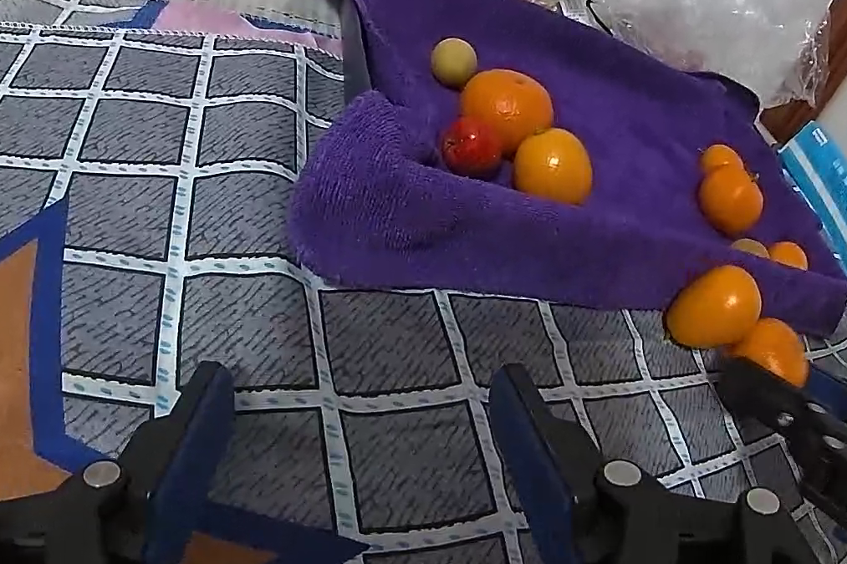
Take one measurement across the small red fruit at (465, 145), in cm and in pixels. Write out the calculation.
Actual size ≈ 2.4 cm
Opposite edges: (441, 141), (501, 153)
Size in pixels = √((501 − 441)² + (153 − 141)²) = 61 px
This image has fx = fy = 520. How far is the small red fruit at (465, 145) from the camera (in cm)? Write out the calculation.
Distance = focal length × actual size / size in pixels = 520 × 2.4 / 61 = 20.5 cm
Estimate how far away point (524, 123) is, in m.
0.201
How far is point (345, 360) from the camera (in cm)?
13.4
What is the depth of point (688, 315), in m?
0.170
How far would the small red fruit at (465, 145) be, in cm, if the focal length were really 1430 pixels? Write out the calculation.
Distance = focal length × actual size / size in pixels = 1430 × 2.4 / 61 = 56.3 cm
